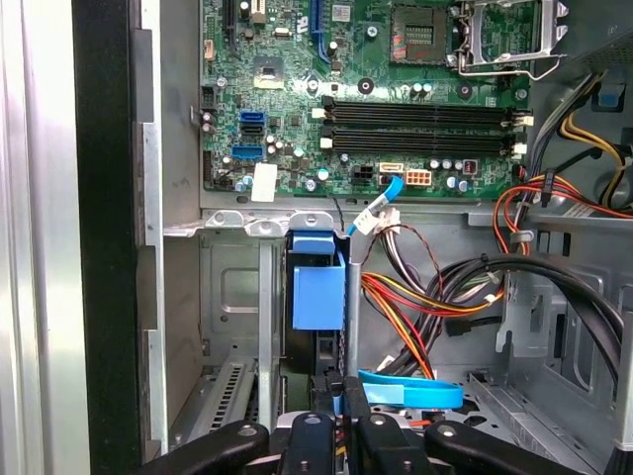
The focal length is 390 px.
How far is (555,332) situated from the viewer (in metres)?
0.321

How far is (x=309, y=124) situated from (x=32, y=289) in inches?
10.04

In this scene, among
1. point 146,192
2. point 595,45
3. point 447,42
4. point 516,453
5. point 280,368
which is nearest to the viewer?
point 516,453

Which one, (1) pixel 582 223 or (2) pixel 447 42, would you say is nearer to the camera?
(1) pixel 582 223

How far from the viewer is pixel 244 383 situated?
273 millimetres

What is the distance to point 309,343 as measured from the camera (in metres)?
0.166

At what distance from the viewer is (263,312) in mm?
164

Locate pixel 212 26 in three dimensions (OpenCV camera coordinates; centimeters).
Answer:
(-7.6, -15.7, 28.2)

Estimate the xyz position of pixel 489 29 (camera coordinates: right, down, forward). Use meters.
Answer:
(0.129, -0.160, 0.290)

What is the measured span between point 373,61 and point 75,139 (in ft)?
0.731

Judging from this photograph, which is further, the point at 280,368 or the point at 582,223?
the point at 582,223

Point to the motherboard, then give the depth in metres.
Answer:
(366, 89), 0.291 metres

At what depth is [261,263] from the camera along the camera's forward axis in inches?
6.42

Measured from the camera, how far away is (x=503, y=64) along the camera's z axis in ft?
0.947

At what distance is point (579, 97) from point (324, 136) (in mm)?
189

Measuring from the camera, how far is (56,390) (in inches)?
12.53

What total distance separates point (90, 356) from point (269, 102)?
21.2 centimetres

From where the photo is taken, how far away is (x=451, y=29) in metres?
0.290
